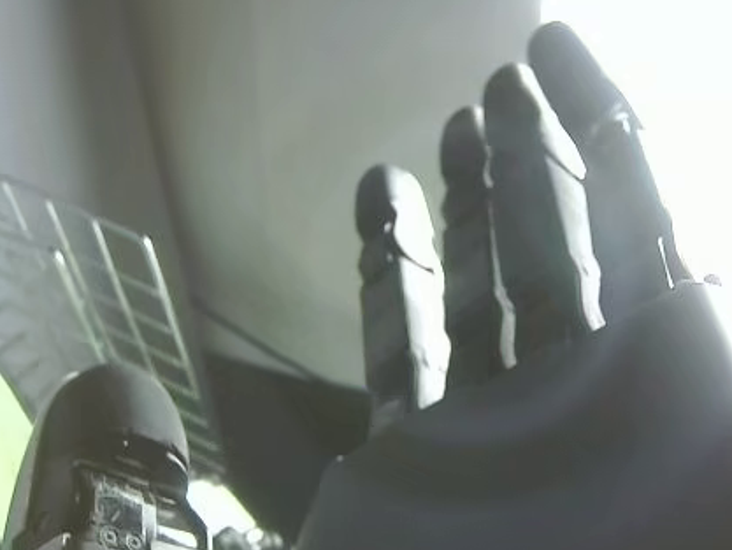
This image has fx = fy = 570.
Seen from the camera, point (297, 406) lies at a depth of 59 cm.
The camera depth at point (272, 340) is 55 cm.
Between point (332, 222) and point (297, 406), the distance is 23 cm.
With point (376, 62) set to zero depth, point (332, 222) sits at 8 cm.
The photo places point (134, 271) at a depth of 46 cm.
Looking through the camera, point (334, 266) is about 47 cm away.
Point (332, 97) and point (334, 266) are 14 cm apart.
